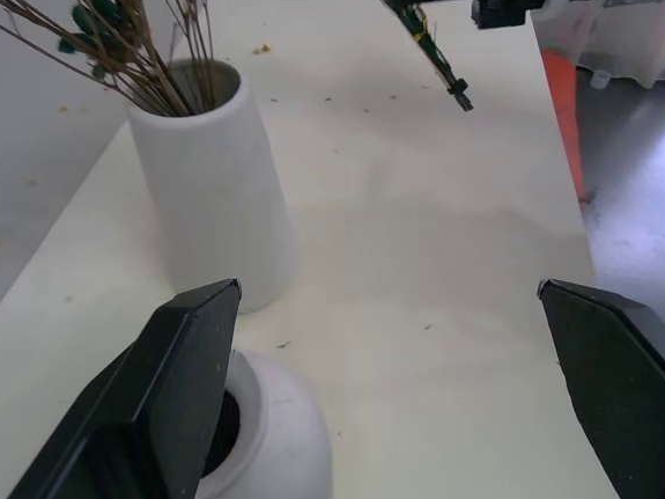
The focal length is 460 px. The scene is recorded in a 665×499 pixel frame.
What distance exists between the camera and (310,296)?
1.004 ft

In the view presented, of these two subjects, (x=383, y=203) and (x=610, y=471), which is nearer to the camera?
(x=610, y=471)

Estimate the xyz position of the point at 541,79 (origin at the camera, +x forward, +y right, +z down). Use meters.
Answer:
(0.455, 0.211, -0.172)

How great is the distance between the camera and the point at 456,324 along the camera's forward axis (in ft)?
0.956

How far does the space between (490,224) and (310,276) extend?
0.142m

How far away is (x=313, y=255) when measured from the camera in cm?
32.6

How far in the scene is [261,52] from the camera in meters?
0.490

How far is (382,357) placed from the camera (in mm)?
279

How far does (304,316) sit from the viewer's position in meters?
0.297

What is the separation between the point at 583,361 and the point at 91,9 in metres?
0.203

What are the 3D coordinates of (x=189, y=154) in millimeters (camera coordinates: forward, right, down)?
(213, -66, -44)

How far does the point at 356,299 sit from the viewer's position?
304 mm

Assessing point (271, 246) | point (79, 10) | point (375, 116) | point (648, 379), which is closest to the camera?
point (648, 379)

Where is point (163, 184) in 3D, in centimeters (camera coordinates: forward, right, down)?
(22.7, -8.3, -3.2)

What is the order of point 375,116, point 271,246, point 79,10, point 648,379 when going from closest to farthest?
point 648,379 < point 79,10 < point 271,246 < point 375,116

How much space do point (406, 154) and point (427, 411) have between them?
0.716 ft

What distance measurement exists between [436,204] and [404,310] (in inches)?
3.93

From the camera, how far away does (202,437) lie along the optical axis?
0.077 metres

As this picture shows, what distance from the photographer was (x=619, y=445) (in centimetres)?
7.2

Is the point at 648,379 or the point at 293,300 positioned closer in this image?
the point at 648,379

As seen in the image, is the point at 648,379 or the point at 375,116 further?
the point at 375,116

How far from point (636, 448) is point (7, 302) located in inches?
14.03

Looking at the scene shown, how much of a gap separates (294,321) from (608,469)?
0.764 feet
